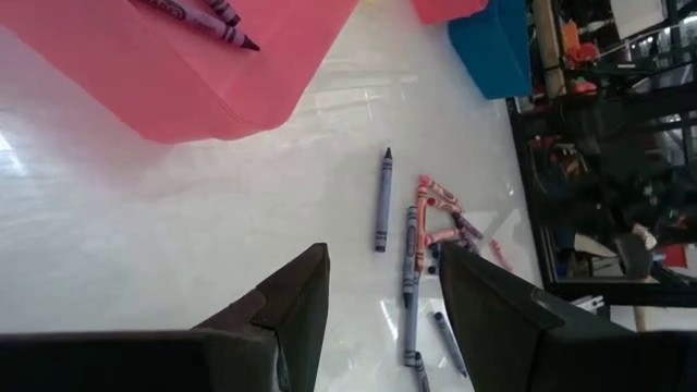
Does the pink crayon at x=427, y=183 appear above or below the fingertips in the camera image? In the camera image, the pink crayon at x=427, y=183 is above the fingertips.
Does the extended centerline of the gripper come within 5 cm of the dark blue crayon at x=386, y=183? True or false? true
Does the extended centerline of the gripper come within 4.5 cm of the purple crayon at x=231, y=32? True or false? false
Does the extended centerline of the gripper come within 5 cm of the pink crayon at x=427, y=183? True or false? false
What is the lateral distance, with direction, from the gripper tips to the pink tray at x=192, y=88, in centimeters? The left/right displacement of the pink tray at x=192, y=88 relative to the tool tip is 5.9 cm to the left.
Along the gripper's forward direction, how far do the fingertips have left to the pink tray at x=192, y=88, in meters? Along the gripper's pointing direction, the pink tray at x=192, y=88 lies ahead of the fingertips by 0.016 m.
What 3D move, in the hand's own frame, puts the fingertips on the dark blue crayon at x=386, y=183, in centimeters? The TCP reaches the dark blue crayon at x=386, y=183 after a tool-frame translation of 1.9 cm to the right, 3.5 cm down and 19.2 cm forward.
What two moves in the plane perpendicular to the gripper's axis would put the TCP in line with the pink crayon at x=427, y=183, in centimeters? To line the gripper up with the pink crayon at x=427, y=183 in its own frame, it should move 6.9 cm to the right and 5.6 cm down.
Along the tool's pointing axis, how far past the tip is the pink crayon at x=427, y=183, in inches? In the gripper's forward direction, the gap from the tips to the pink crayon at x=427, y=183 measures 10.2 in.
